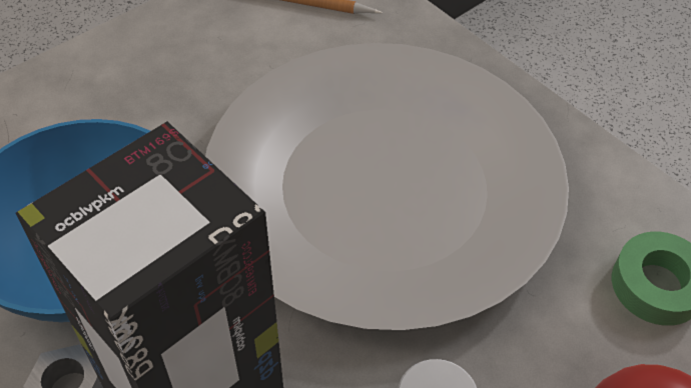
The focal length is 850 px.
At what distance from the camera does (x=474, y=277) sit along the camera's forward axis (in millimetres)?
555

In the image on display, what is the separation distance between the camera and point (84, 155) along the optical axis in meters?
0.594

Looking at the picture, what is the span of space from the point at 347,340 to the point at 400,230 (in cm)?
9.1

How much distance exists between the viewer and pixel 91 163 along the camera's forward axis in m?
0.596

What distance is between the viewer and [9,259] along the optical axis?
0.559 m

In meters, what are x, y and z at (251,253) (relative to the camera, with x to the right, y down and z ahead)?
(-0.038, 0.024, 0.349)

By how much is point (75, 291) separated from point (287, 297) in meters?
0.216

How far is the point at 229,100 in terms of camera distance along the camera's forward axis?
667 mm

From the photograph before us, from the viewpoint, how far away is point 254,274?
36.2cm

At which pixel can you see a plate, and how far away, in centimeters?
[395, 183], 61.4 centimeters

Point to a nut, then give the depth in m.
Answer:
[54,371], 0.515 m

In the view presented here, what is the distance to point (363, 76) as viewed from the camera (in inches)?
26.23

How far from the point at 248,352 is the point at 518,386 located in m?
0.198

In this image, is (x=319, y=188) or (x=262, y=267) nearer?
(x=262, y=267)

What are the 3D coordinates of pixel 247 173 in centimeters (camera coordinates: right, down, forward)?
(-7.0, -1.5, 60.7)

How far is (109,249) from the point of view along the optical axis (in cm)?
32.4

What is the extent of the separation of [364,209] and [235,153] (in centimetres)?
10.1
